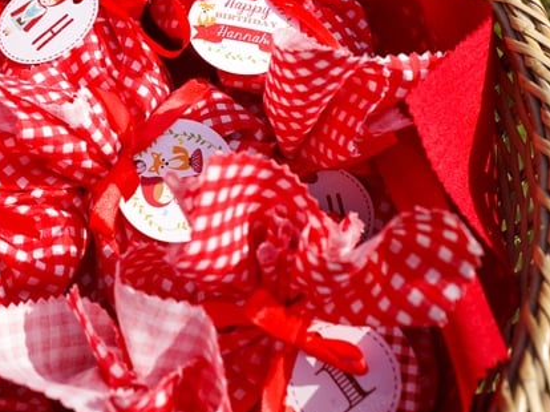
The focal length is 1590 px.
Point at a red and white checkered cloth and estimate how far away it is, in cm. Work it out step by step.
Pixel: (304, 250)
Edges: (137, 245), (472, 277)
Apparent span = sqrt((472 - 137)^2 + (277 - 245)^2) = 337 px
Physical span: about 10.2 cm
Distance from the camera = focal length * physical span / apparent span = 1590 * 10.2 / 337 = 48.1 cm
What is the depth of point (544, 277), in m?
0.488
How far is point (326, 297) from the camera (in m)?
0.486
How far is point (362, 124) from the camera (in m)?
0.524
